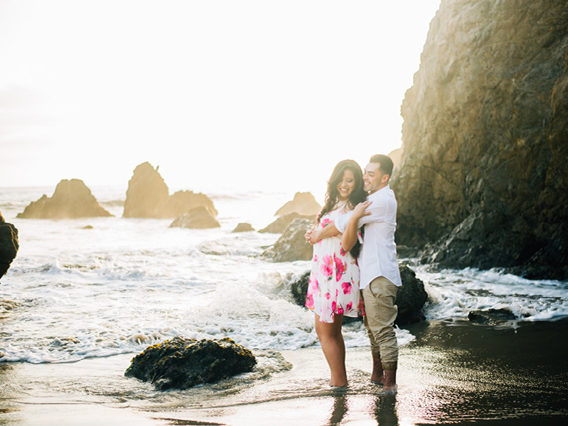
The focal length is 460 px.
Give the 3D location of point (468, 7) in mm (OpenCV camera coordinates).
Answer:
(4769, -5324, 11841)

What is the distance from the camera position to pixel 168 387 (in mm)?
4262

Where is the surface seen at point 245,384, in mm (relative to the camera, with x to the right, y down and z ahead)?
(-364, 1616, 4339)

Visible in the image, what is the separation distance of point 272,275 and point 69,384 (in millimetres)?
5815

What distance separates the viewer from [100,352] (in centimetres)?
563

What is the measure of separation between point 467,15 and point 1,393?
12281mm

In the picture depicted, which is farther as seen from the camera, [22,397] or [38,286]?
[38,286]

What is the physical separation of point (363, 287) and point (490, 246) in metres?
7.82

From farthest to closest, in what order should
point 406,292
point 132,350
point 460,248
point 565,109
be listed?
point 460,248 > point 565,109 > point 406,292 > point 132,350

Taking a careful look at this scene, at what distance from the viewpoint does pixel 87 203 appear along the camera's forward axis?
38.1 meters

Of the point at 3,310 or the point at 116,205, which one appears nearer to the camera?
the point at 3,310

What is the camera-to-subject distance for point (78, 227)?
27.7 metres

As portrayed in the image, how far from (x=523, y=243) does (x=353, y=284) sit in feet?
25.0

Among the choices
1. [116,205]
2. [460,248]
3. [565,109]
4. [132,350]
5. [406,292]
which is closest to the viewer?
[132,350]

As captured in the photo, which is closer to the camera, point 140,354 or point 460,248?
point 140,354

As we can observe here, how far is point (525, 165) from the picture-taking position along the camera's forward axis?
9985 millimetres

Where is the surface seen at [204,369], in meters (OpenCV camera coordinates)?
(-0.77, 1.50, 4.42)

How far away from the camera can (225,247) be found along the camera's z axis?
1722 cm

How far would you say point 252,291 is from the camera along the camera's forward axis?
26.1 ft

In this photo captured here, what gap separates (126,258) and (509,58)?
1182 centimetres

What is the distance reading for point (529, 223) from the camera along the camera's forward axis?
32.4 ft

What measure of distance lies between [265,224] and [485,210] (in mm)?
20584

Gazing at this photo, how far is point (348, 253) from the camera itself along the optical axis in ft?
12.8
